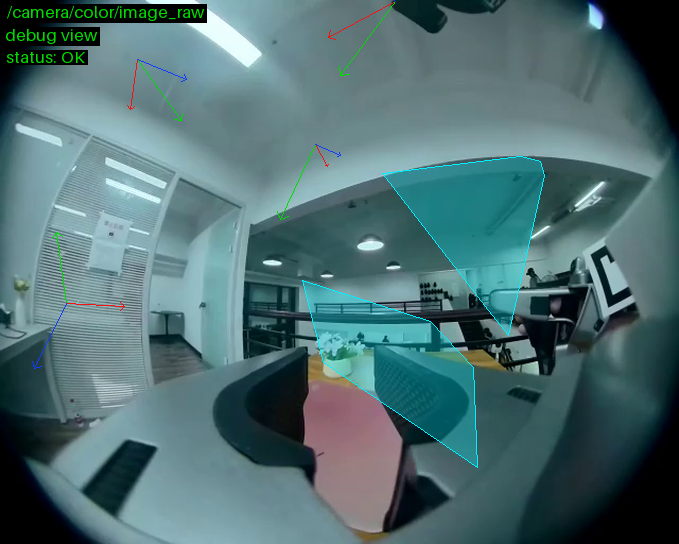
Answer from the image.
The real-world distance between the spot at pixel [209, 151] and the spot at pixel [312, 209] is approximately 1.63 metres.
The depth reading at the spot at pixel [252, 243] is 4.42 metres.
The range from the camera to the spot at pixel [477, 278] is 5.15 metres.
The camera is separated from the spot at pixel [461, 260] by 4.96 metres.
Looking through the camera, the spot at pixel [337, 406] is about 0.42 metres away.
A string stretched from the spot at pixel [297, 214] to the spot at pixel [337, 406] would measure 1.93 metres.
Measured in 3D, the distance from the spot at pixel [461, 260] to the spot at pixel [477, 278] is 1.19 metres.
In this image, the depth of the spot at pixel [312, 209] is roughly 1.82 metres.
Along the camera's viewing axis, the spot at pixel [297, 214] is 1.90 metres out.
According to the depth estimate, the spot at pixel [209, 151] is 1.44 metres from the camera.
